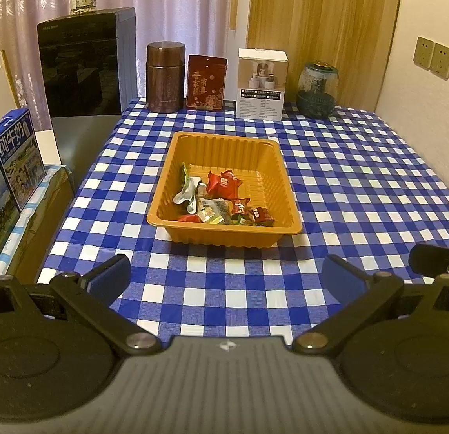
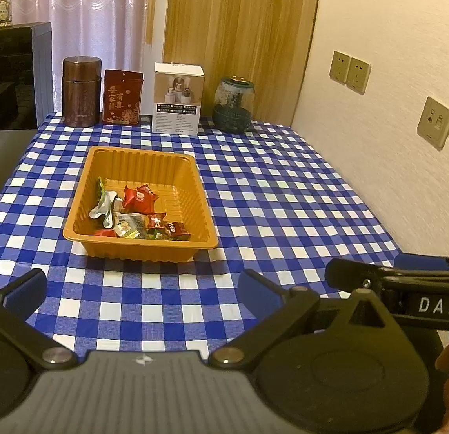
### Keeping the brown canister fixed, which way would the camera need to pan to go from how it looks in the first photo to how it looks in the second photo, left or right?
Right

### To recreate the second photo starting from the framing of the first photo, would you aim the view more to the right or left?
Right

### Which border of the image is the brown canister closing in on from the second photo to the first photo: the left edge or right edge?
Right edge

